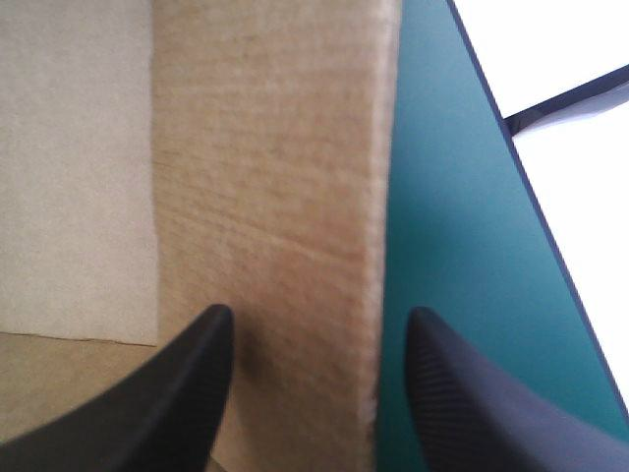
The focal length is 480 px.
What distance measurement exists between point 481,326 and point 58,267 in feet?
0.622

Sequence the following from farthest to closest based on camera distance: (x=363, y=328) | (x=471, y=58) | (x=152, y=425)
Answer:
1. (x=471, y=58)
2. (x=363, y=328)
3. (x=152, y=425)

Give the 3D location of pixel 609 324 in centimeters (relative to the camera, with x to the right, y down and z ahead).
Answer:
(12.2, 4.6, 20.1)

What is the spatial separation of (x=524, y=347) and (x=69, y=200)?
0.680 ft

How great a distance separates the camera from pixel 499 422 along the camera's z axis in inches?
2.86

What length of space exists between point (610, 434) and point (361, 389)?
162 millimetres

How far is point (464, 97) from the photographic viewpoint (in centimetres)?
19.5

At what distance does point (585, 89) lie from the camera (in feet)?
0.633

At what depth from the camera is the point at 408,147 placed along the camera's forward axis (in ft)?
0.657

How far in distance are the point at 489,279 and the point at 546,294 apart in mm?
23

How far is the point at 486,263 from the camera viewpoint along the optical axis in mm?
202

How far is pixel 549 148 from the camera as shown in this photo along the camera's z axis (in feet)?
0.645

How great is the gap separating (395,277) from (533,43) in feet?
0.355

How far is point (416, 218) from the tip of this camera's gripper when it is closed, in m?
0.096

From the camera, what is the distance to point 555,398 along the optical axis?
0.674ft

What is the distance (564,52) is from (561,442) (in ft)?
0.552

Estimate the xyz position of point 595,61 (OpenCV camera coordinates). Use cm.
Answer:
(10.9, -5.9, 19.0)

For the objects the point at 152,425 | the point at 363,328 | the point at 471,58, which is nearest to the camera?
the point at 152,425

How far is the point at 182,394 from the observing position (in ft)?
0.272

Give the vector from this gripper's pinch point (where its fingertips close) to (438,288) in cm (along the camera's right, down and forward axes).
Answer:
(5.2, 0.0, 8.4)

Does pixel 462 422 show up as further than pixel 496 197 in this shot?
No

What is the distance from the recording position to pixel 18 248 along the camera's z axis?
22.5 cm

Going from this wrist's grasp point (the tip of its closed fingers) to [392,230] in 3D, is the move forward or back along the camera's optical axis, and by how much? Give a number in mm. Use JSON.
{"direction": "forward", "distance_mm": 83}

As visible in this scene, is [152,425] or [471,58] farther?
[471,58]

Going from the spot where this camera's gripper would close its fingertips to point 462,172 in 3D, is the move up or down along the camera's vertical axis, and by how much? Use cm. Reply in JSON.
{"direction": "up", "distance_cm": 4.9}

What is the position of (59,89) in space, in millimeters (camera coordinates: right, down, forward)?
(-110, -53, 212)

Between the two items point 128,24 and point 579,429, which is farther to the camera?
point 128,24
